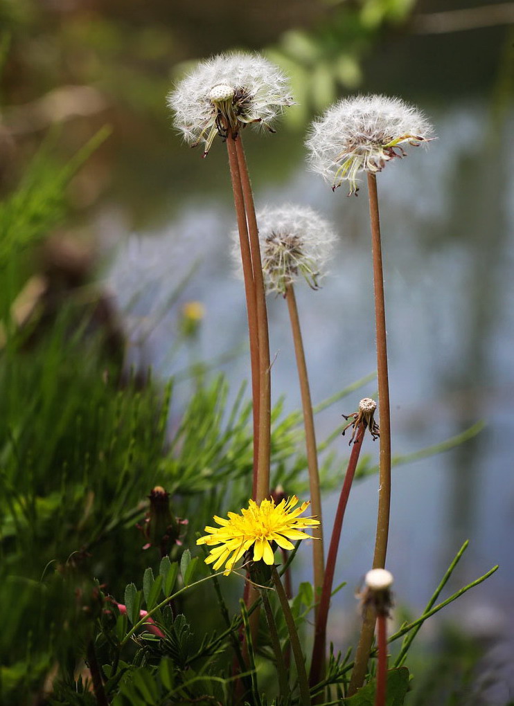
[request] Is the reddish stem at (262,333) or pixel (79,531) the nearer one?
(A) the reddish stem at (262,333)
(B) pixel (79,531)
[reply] A
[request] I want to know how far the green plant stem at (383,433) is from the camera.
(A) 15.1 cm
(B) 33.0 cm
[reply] B
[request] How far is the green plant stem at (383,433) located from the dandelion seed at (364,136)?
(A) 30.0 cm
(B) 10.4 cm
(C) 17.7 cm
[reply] B
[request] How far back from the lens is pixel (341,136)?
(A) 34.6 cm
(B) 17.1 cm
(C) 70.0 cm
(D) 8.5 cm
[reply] A
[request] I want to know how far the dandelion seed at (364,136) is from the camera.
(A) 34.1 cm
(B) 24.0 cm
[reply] A
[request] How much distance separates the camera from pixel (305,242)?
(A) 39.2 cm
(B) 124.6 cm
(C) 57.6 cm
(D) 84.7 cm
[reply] A
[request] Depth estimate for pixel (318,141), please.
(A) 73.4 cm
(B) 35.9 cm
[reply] B
